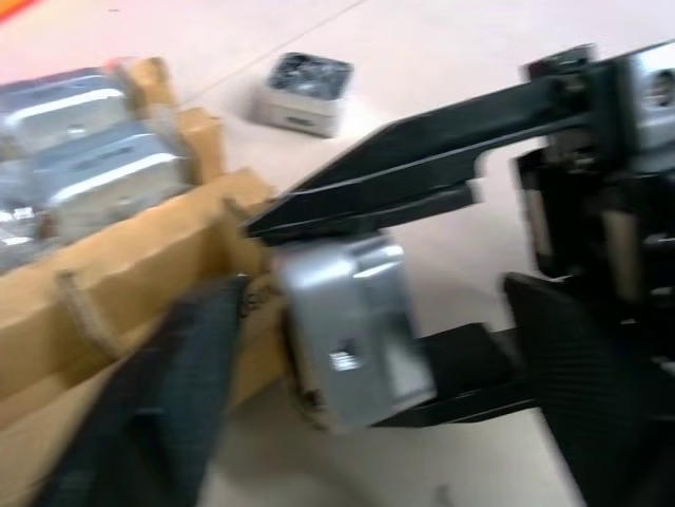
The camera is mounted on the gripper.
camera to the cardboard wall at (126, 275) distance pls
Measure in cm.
about 12.3 centimetres
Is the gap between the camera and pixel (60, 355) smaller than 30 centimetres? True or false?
true
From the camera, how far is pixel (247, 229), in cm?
about 9.0 centimetres
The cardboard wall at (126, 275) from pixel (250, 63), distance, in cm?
about 18.7 centimetres
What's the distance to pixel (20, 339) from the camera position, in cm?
about 11.0 centimetres
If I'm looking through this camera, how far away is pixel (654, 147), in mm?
about 78 millimetres
